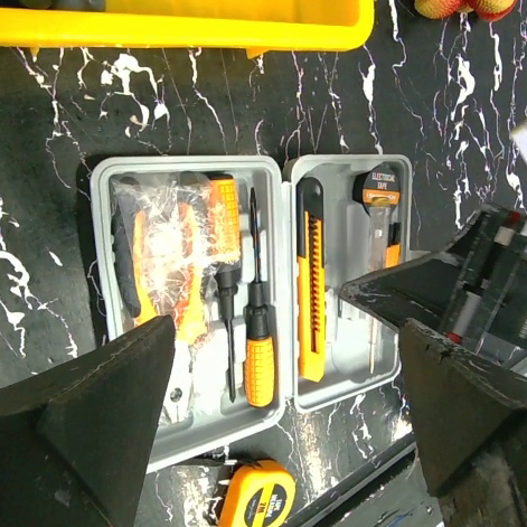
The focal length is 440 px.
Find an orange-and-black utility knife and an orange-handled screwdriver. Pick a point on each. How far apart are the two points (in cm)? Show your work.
Orange-and-black utility knife: pixel (311, 203), depth ~ 31.7 cm
Orange-handled screwdriver: pixel (259, 373), depth ~ 31.7 cm
Difference across the image ~ 12.9 cm
Depth difference = 31.7 - 31.7 = 0.0 cm
Total distance = sqrt(difference across the image**2 + depth difference**2) = sqrt(12.9**2 + 0.0**2) = 12.9 cm
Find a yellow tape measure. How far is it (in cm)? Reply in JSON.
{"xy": [261, 490], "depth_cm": 34.5}
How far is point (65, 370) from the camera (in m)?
0.094
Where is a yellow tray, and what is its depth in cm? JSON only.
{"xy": [259, 26], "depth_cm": 22.7}
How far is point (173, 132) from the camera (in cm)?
27.4
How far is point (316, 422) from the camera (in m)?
0.393
